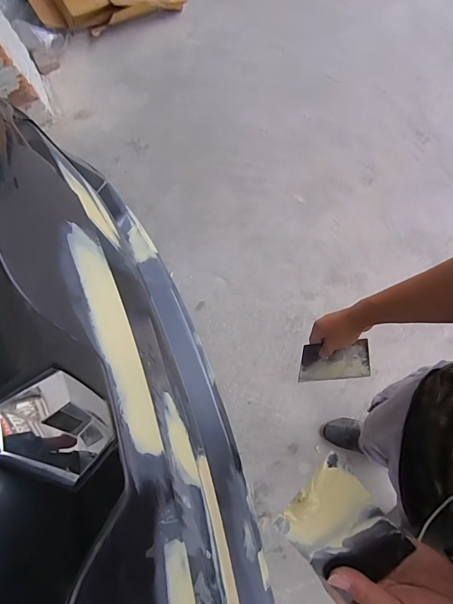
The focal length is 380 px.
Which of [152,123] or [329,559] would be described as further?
[152,123]

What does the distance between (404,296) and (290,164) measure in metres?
1.191

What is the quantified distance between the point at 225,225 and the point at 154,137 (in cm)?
60.8

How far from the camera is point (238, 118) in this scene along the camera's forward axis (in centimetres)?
169.3

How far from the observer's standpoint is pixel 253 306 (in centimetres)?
143.8

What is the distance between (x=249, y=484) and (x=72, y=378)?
1.073 metres

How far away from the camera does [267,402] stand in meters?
1.330

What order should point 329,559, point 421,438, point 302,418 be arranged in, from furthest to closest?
point 302,418, point 421,438, point 329,559

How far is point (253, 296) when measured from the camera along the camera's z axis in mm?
1448

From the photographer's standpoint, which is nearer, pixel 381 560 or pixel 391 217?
pixel 381 560

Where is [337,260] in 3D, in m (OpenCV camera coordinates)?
(0.431, -0.163, 1.463)

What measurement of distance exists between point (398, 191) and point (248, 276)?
0.687m

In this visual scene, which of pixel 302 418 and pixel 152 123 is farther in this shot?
pixel 152 123

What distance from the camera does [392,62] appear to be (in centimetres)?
166.2

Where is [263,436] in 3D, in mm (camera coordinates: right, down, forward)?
(129, 465, 1293)

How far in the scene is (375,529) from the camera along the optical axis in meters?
0.316

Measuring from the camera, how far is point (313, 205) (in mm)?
1499

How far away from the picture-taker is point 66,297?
15.45 inches

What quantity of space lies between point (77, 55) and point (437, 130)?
1.794m

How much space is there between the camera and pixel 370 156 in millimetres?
1560

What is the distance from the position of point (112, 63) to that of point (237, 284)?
128.0cm

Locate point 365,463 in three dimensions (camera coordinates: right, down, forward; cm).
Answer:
(45.6, 52.9, 122.4)

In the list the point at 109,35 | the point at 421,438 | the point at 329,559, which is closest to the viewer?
the point at 329,559
